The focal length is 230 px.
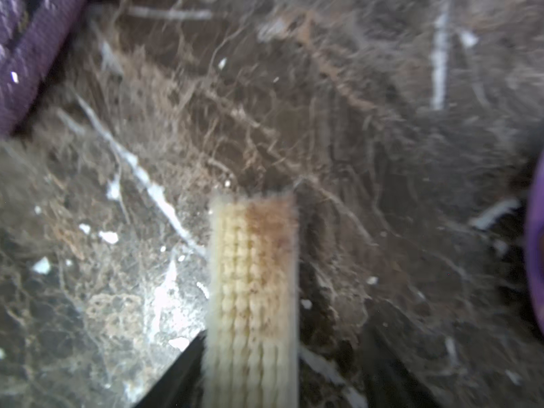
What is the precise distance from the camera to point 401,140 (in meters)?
0.108

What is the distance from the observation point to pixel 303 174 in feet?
0.353

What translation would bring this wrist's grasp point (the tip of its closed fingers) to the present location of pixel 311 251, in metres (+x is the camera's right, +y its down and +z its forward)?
(0.013, -0.033, 0.009)

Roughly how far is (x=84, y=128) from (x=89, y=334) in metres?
0.088

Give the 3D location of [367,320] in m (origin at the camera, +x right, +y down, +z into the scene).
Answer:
(0.042, 0.048, 0.098)

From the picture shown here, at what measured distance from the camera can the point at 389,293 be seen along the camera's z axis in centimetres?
9.9

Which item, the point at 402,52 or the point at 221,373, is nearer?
the point at 221,373

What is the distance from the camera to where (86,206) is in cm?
11.0

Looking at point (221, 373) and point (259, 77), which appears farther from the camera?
point (259, 77)

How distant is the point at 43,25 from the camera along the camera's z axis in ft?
0.338

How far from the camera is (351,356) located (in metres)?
0.096

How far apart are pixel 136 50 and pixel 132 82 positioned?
0.052ft

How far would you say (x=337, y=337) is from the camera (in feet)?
0.318

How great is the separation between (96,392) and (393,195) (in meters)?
0.152

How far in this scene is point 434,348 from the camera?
9.5cm

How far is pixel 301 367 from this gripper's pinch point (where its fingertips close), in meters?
0.014

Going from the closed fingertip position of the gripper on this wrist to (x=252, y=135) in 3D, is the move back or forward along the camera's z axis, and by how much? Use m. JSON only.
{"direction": "forward", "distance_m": 0.018}

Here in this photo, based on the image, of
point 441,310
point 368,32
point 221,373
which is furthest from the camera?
point 368,32

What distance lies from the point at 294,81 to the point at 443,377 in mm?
142

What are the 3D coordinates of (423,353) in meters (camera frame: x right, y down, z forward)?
(0.066, 0.060, 0.095)

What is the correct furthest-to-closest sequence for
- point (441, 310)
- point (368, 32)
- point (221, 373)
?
point (368, 32)
point (441, 310)
point (221, 373)

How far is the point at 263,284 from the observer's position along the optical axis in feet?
0.238

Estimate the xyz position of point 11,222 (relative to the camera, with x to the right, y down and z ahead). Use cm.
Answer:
(-11.8, 0.8, 11.0)

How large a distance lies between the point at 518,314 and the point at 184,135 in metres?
0.171

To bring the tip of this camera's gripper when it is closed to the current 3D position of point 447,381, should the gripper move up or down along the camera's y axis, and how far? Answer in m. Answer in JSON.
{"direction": "down", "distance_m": 0.018}

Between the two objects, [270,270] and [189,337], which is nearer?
[270,270]

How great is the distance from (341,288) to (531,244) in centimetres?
7.9
